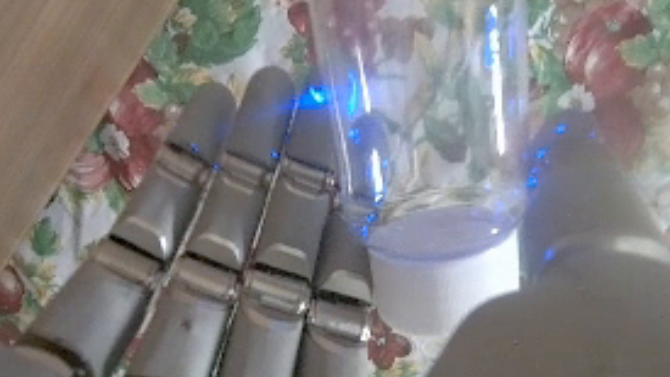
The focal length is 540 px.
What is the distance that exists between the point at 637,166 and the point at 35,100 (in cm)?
47.8

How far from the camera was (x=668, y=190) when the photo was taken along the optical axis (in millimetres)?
500

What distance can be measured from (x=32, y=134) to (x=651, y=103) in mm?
488

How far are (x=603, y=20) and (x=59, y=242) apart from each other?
52.8 centimetres

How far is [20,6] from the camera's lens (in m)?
0.268

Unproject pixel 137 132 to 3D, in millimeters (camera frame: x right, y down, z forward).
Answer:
(-182, -44, 512)

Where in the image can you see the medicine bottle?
[427, 88]

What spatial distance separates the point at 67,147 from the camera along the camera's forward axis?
465 millimetres

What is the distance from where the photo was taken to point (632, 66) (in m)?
0.484

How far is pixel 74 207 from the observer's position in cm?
53.3

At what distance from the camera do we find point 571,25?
1.574 feet

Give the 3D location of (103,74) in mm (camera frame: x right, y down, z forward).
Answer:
(-178, -78, 433)

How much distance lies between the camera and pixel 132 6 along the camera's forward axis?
1.291ft

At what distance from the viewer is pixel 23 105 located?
0.338 m
